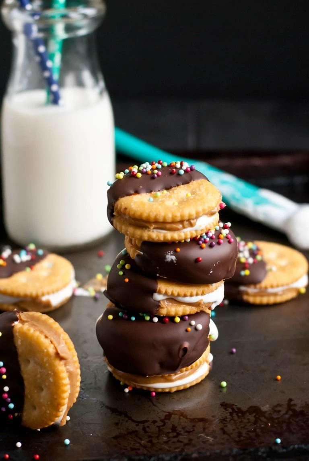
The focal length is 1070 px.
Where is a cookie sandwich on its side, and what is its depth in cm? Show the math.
Pixel: (267, 274)
Endpoints: (226, 282), (307, 267)
Apparent size = √((307 - 226)² + (282 - 267)²) = 82 px
True size ≈ 4.2 cm
Distance = focal length · true size / apparent size = 1070 · 4.2 / 82 = 54.8 cm
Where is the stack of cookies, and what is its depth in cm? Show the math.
Pixel: (165, 276)
Endpoints: (155, 391), (174, 162)
Apparent size = √((174 - 155)² + (391 - 162)²) = 230 px
True size ≈ 9.7 cm
Distance = focal length · true size / apparent size = 1070 · 9.7 / 230 = 45.1 cm
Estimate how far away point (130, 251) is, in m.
0.451
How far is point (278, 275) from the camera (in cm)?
54.0
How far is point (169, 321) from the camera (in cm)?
45.9
